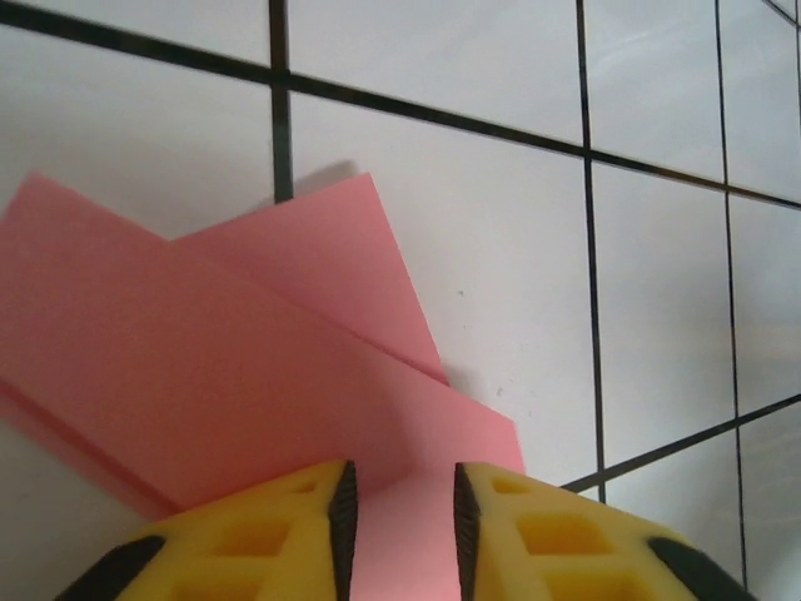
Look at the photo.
Fingertips: closer than 0.02 m to the pink paper at pixel column 321, row 249? Write 1 for yes and 0 for no.
0

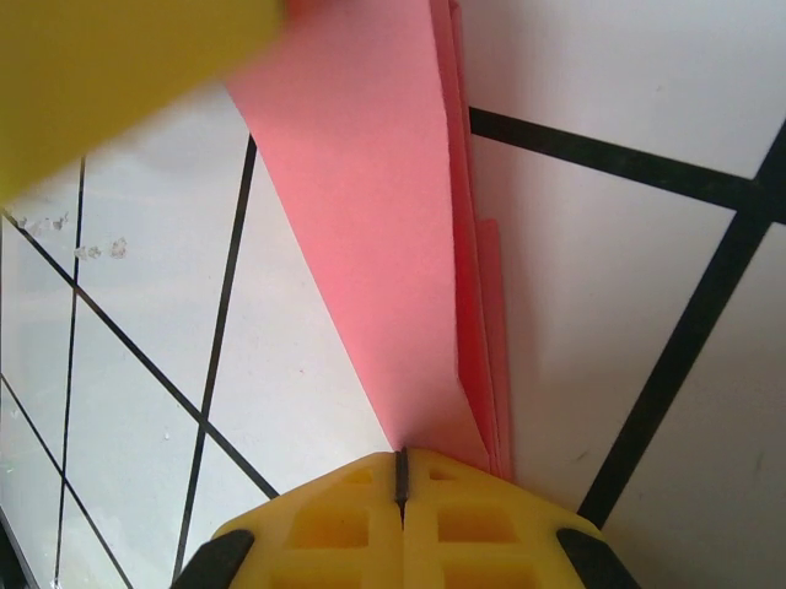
Fingertips: closer than 0.2 m to the paper at pixel column 353, row 109? Write 1 for yes and 0 for no.
1

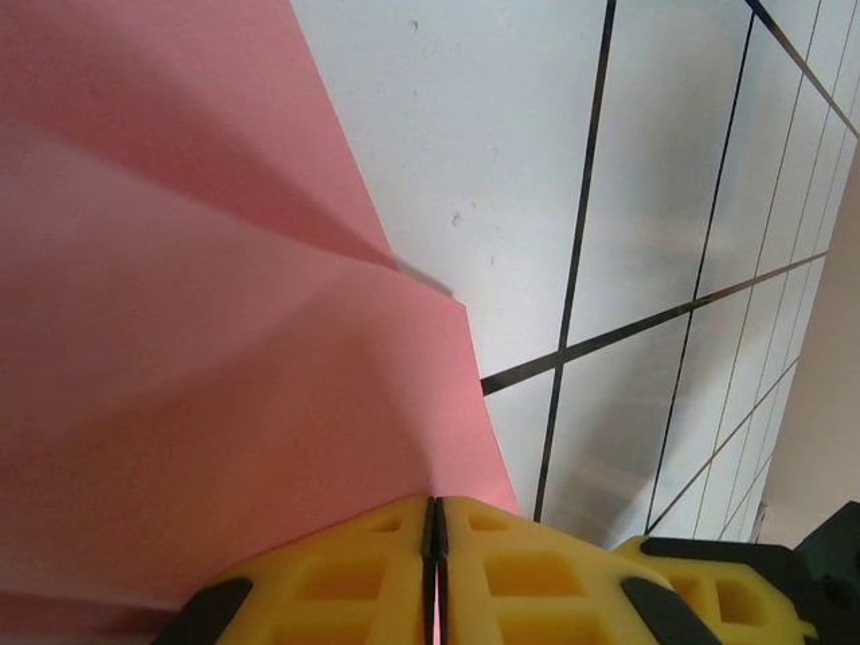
Fingertips: closer than 0.088 m to the paper at pixel column 229, row 379? Write 1 for yes and 0 for no.
1

